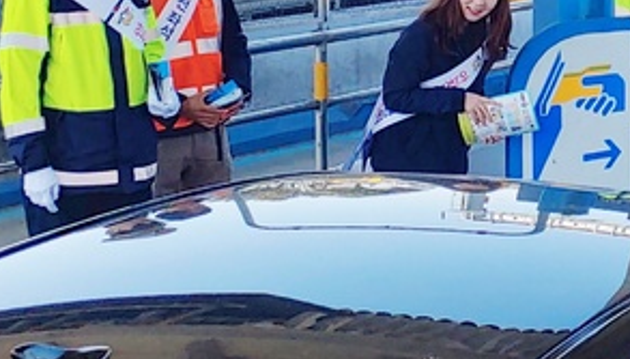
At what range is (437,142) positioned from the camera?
6.46m

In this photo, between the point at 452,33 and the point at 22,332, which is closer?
the point at 22,332

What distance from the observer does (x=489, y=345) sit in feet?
8.42

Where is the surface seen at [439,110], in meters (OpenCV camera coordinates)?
(0.43, -0.24, 6.31)

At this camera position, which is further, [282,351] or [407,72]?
[407,72]

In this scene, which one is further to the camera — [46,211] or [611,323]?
[46,211]

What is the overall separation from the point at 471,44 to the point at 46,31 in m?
1.53

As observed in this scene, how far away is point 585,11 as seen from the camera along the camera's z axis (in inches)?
279

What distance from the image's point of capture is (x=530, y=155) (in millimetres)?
6786

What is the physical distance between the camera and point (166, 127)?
6.24m

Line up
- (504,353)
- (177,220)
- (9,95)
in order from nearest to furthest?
(504,353) → (177,220) → (9,95)

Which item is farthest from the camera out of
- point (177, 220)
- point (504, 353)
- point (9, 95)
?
point (9, 95)

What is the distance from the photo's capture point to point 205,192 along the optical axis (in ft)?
11.6

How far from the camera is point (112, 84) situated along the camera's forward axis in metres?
5.81

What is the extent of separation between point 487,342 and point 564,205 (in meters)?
0.75

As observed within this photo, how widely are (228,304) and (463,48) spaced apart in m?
3.67

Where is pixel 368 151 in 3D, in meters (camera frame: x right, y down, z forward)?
(0.19, -0.10, 6.60)

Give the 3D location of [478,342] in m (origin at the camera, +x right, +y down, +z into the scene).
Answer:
(0.23, 0.23, 2.58)

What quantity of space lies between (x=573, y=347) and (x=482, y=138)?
395 cm

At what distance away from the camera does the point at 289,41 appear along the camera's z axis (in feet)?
28.6

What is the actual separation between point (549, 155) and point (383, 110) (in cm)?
76

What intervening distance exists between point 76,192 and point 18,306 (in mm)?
2947

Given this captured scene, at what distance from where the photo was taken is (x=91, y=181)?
585cm
